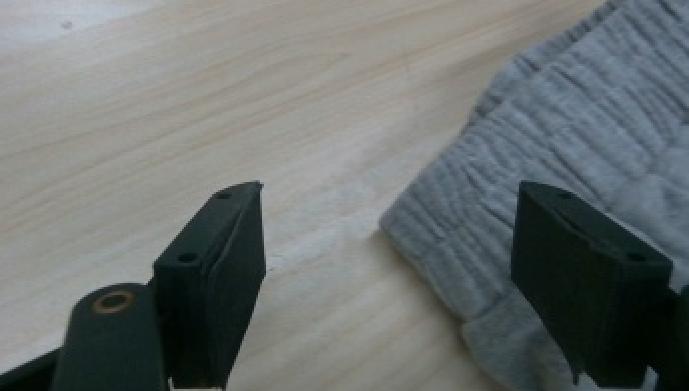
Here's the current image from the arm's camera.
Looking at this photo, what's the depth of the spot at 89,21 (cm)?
about 16.6 centimeters

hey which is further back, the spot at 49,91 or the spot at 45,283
the spot at 49,91

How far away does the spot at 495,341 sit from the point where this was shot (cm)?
about 11.7 centimeters

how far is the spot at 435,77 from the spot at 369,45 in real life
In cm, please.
about 3.1 centimeters

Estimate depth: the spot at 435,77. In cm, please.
about 18.3 centimeters

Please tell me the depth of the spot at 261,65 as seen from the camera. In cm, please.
about 17.1 centimeters

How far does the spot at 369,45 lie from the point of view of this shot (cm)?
about 18.3 centimeters

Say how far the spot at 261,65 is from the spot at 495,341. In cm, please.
about 12.9 centimeters

